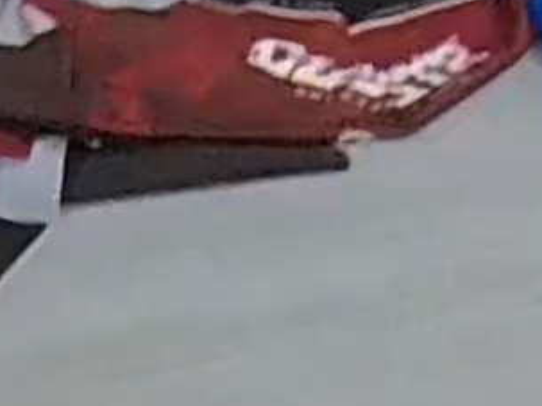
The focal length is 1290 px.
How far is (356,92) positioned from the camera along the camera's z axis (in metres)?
0.81

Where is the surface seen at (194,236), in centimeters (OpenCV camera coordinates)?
(-4.1, 1.8, 69.0)

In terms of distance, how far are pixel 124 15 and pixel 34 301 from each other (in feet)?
0.81

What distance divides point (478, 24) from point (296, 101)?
0.569ft

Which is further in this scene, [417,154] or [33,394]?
[417,154]

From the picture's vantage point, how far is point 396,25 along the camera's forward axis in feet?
2.89

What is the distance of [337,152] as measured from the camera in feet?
2.51

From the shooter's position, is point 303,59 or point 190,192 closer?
point 190,192

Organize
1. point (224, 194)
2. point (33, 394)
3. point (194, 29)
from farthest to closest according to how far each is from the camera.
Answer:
point (194, 29), point (224, 194), point (33, 394)

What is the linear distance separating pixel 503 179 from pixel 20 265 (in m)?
0.28

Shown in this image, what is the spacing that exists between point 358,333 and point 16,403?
0.18 metres

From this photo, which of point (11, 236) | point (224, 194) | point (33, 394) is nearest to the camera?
point (33, 394)

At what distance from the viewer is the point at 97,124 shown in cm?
73.0

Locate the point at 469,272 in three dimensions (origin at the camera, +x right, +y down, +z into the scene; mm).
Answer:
(103, 37, 694)

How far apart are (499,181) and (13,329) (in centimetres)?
30.0

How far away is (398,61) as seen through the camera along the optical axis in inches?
33.56

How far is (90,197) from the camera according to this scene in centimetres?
69.5

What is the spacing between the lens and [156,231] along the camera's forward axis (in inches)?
27.02

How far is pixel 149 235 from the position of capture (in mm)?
684

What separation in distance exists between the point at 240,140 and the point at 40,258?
0.16 metres

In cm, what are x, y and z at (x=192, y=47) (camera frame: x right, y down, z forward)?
(-4.9, -9.8, 81.0)

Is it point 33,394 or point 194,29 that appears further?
point 194,29

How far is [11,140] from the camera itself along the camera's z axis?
27.41 inches
